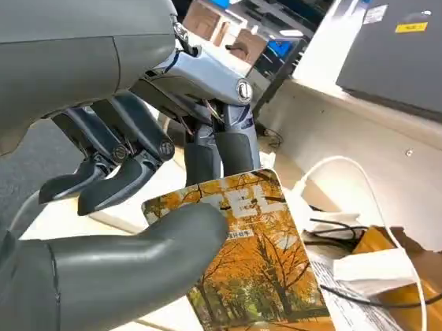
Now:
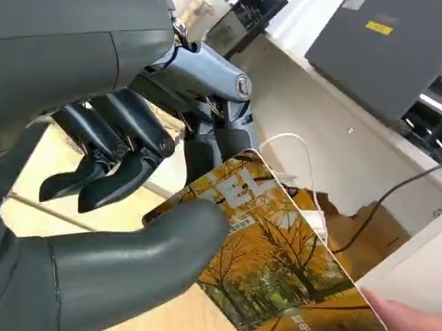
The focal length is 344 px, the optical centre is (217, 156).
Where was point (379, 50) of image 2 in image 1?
[419, 49]
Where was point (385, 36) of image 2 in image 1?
[421, 33]
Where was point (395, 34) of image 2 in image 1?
[432, 29]
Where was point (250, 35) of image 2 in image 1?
[276, 82]
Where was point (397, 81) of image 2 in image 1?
out of view
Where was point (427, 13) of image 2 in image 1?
out of view
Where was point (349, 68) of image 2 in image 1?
[389, 79]
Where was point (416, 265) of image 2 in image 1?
out of view
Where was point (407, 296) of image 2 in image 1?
out of view
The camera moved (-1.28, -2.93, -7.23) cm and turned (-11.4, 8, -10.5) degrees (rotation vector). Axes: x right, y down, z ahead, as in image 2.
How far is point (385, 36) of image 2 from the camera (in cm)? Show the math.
In image 1: (421, 33)
Lens distortion: small
With the camera's turn undone = (421, 33) rotated by (11.4, -8, 10.5) degrees = (399, -1)
Disparity in y = -1 - 36 = -37 px
Pixels from centre = -1 - 156 = -157 px
Depth = (focal length * move down - pixels from centre * move ahead) / disparity = (344 * (-2.93) - (-157) * (-7.23)) / (-37) = (-1007.92 - 1135.11) / (-37) = -2143.03 / (-37) = 57.9 cm
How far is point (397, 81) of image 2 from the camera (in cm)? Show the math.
In image 1: out of view, so can't triangulate
Depth by eye ≈ 53.1 cm
